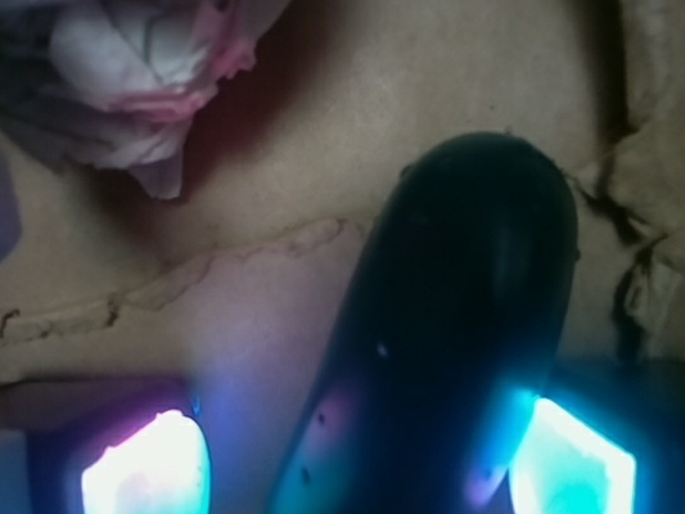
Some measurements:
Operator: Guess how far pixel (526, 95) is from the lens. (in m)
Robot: Looks like 0.061 meters.
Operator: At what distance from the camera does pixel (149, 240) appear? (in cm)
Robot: Somewhere near 6.0 centimeters.
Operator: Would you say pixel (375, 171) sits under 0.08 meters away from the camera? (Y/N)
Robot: Y
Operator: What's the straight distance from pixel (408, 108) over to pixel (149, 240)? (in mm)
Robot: Best guess: 42 millimeters.
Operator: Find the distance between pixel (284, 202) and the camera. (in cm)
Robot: Roughly 6.1 centimeters from the viewpoint.
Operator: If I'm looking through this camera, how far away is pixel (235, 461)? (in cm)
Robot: Its depth is about 6.4 centimeters.
